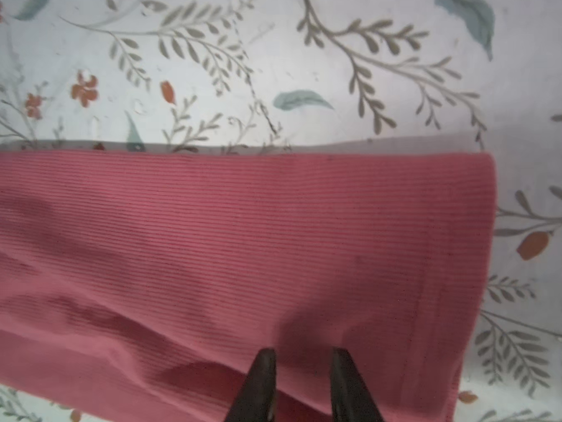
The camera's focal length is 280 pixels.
lens-to-point at (371, 1) distance ... 9.9 centimeters
Distance (the point at (423, 94), the point at (59, 340)) ... 19.2 centimeters
the point at (59, 340) depth value ... 14.5 centimeters
camera range gap the point at (192, 31) over the point at (423, 94) ... 2.6 centimeters
